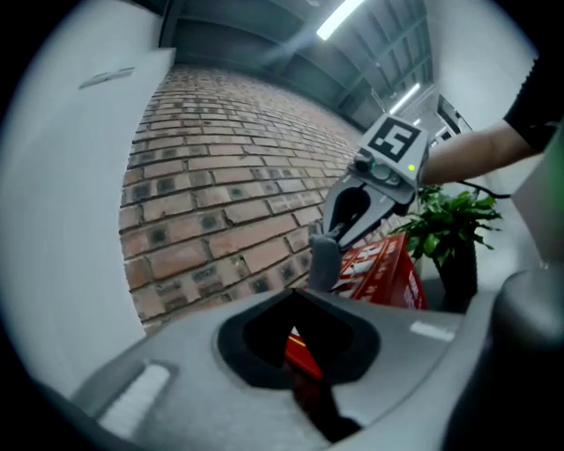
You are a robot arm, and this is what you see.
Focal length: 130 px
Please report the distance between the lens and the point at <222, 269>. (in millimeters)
248
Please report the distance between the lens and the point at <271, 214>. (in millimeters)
364
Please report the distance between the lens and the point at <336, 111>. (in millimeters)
2052
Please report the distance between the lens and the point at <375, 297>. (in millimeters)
136
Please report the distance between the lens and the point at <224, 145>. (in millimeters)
391
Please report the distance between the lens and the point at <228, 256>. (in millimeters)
265
